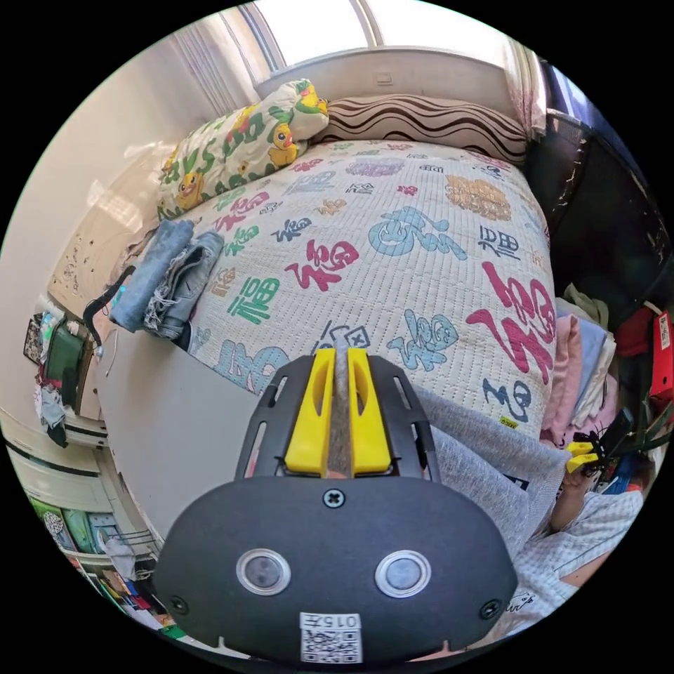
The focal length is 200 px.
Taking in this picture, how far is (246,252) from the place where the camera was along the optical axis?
0.450 metres

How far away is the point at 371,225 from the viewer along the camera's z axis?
1.267 ft

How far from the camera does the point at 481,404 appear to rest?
228 millimetres

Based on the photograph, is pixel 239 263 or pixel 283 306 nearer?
pixel 283 306

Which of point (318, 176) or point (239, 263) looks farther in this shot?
point (318, 176)

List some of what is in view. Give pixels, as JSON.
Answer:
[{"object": "gray shirt", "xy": [484, 456]}]

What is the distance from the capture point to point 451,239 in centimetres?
33.5

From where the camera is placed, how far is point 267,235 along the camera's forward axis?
45.2cm

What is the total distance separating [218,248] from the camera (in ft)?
1.514

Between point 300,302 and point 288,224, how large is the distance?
26.2cm

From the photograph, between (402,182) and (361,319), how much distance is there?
463 millimetres

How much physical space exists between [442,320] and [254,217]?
0.607 metres

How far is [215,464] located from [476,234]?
681mm

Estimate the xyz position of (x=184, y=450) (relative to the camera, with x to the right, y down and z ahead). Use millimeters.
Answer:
(-306, 214, 283)

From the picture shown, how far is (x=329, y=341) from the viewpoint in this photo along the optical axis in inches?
12.24

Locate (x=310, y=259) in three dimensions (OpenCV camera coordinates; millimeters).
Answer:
(-59, -173, 384)

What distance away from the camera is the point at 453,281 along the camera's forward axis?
30.3 centimetres
